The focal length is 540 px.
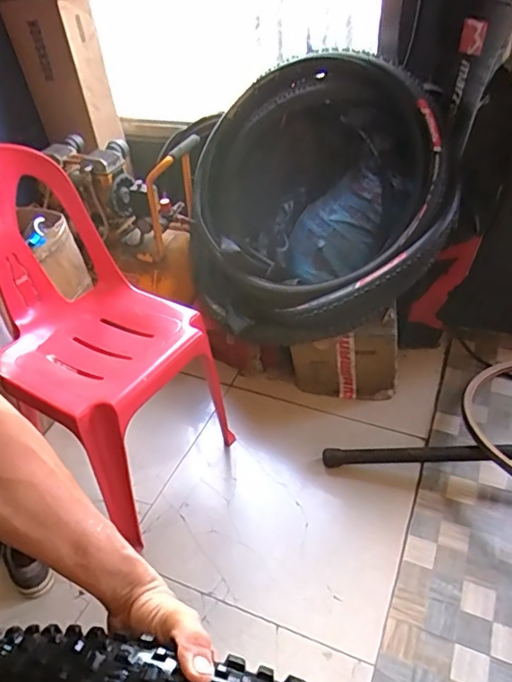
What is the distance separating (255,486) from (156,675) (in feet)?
3.230

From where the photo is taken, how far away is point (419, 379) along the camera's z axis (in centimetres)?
160.0

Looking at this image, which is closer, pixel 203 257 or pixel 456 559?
pixel 456 559

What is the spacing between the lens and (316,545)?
123.6 centimetres

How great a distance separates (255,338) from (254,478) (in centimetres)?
37.9

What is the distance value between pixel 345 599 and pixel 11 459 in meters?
0.935

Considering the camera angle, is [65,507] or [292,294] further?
[292,294]

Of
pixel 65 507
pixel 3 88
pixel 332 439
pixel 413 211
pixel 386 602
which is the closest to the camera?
pixel 65 507

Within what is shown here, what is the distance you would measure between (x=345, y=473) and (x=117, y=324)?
0.673m

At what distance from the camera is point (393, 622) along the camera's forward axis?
108.7cm

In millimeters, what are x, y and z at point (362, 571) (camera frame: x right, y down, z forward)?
(232, 501, 1173)

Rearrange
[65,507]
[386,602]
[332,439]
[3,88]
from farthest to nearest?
[3,88] > [332,439] > [386,602] > [65,507]

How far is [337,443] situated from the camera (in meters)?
1.409

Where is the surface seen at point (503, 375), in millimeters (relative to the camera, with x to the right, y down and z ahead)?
(708, 99, 1545)

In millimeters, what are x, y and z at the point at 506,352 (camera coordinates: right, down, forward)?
(743, 33, 1603)

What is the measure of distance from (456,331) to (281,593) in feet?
3.252

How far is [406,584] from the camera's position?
3.737 feet

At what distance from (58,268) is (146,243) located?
0.940ft

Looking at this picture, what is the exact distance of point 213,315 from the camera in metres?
1.580

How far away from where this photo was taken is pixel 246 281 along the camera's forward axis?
1.440m

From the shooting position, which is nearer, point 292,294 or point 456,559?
point 456,559

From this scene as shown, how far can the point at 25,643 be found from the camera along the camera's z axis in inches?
17.49

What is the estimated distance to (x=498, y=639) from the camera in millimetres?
1050
